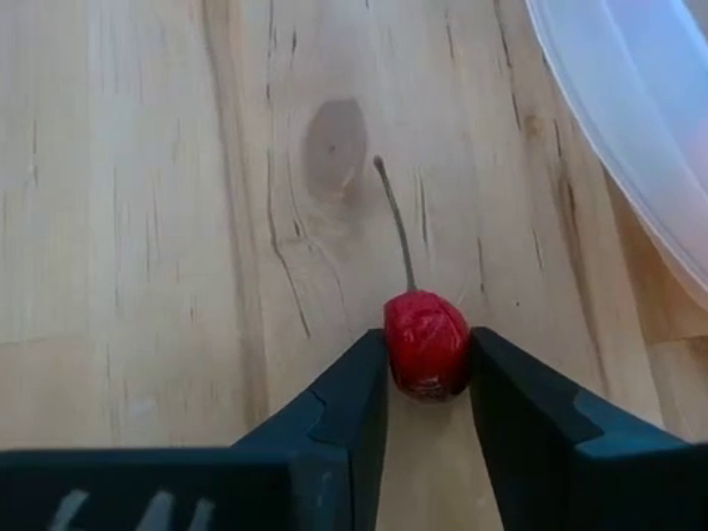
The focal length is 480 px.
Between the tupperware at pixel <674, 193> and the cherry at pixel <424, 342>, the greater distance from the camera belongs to the cherry.
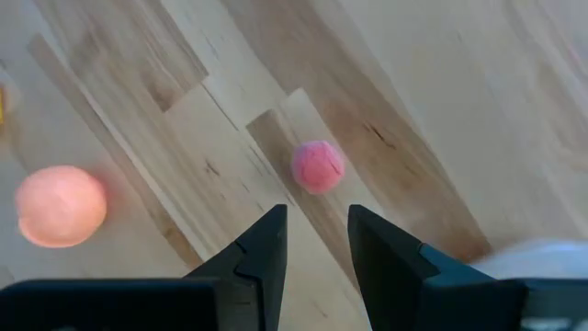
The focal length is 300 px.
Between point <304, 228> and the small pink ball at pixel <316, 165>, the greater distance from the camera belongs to point <304, 228>.
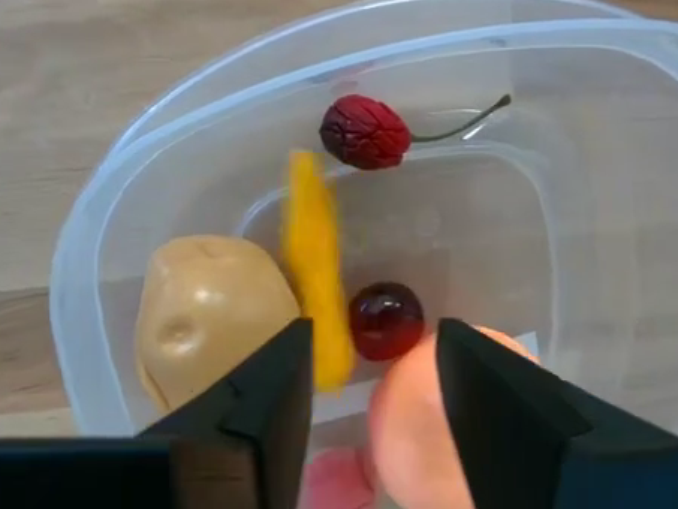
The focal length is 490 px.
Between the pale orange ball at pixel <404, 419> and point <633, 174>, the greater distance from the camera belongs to point <633, 174>.
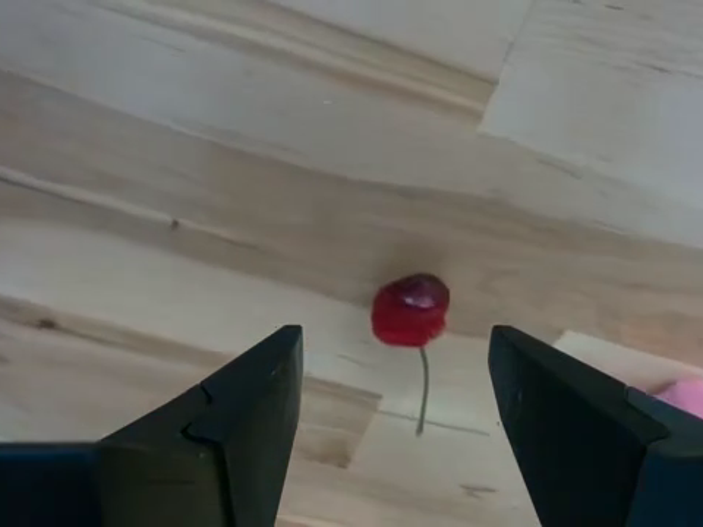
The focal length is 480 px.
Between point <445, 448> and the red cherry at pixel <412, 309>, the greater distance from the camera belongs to point <445, 448>.
